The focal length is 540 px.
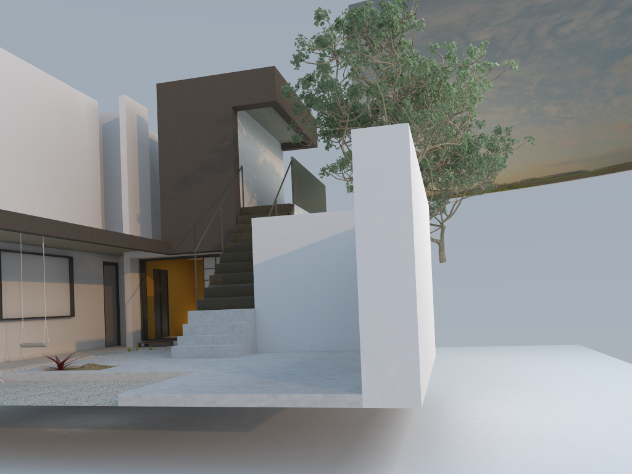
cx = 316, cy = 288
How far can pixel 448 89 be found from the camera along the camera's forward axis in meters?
8.95

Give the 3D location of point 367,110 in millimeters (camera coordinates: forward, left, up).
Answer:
(10168, -962, 3328)

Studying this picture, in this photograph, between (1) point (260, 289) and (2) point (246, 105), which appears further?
(2) point (246, 105)

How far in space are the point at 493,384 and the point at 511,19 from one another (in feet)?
54.9

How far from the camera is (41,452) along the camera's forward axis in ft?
19.8

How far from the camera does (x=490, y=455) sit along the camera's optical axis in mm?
5265

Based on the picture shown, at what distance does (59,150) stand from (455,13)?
1697 cm

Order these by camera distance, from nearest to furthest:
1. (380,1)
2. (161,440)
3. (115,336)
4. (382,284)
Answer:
(382,284) → (161,440) → (380,1) → (115,336)

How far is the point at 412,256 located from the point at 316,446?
250 cm

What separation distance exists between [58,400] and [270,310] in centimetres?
400

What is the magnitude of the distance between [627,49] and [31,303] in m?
19.3

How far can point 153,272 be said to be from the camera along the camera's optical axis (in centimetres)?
1336

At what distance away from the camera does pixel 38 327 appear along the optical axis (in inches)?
421

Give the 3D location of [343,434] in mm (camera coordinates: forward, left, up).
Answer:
(6304, -318, -1693)

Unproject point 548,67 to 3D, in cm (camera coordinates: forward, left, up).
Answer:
(1973, -841, 800)

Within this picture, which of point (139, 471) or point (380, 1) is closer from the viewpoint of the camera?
point (139, 471)

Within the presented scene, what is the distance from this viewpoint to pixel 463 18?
21504 millimetres

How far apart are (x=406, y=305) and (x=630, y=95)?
58.2 ft

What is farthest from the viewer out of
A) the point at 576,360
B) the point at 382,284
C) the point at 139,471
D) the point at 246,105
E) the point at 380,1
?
the point at 576,360

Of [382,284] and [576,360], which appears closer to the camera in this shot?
[382,284]

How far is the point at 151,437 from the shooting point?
657 cm

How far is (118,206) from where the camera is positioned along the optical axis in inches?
529

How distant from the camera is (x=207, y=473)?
5040mm
